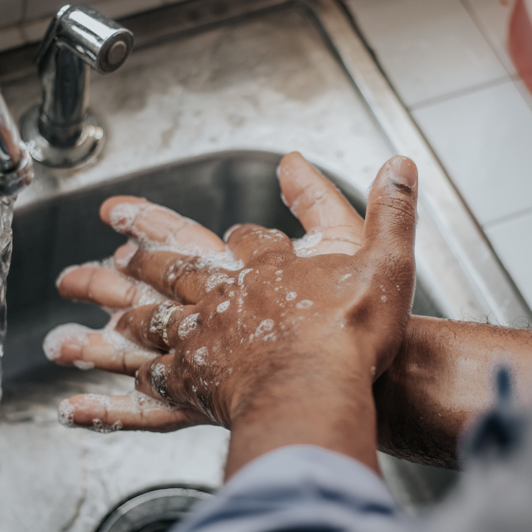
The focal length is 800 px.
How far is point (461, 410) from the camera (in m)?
0.411
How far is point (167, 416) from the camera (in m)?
0.461
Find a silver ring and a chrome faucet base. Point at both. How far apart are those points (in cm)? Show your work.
Silver ring: at (166, 321), depth ≈ 45.1 cm
Chrome faucet base: at (70, 85), depth ≈ 45.6 cm
Offset in the image plane ≈ 14.5 cm
Depth offset = 45.6 - 45.1 = 0.5 cm
Distance = √(offset in the image plane² + depth offset²) = √(14.5² + 0.5²) = 14.5 cm
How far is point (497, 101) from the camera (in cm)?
54.9
